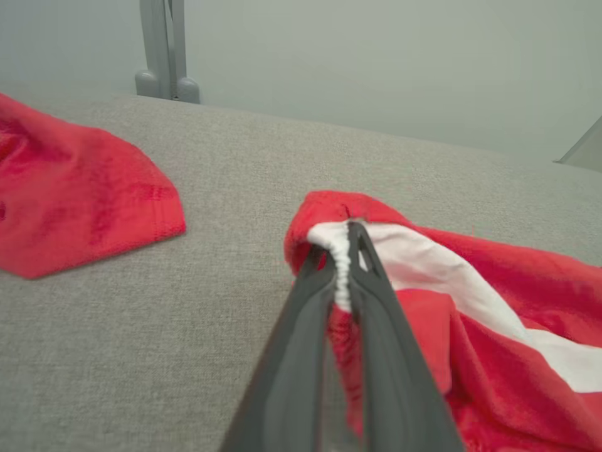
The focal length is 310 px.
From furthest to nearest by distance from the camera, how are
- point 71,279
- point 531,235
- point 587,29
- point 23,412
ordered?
point 587,29
point 531,235
point 71,279
point 23,412

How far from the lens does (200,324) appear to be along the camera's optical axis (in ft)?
0.543

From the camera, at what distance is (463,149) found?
1.286 feet

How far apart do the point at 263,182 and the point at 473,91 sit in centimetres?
56.6

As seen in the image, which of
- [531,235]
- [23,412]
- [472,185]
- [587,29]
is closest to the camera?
[23,412]

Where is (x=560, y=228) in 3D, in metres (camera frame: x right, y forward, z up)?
(0.274, 0.292, -0.003)

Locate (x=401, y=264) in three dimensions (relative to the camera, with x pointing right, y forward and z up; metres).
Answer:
(0.040, 0.120, -0.015)

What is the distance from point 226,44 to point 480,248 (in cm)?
53.2

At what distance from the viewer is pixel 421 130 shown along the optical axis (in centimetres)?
65.2

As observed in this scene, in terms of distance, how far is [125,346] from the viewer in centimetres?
15.3

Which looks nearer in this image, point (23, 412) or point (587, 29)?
point (23, 412)

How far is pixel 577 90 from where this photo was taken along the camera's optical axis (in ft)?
1.872

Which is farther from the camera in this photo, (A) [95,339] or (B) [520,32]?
(B) [520,32]

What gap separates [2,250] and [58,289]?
1.27 inches

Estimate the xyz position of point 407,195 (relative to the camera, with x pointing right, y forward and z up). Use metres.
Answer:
(0.098, 0.271, 0.028)

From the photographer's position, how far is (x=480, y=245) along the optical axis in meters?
0.169

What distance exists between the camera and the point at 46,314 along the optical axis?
0.513ft

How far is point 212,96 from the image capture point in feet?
1.940

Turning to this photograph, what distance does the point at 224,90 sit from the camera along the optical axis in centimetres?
58.4

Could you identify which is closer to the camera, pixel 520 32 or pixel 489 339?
pixel 489 339

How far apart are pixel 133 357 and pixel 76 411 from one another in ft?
0.092

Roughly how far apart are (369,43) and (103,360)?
0.574 m
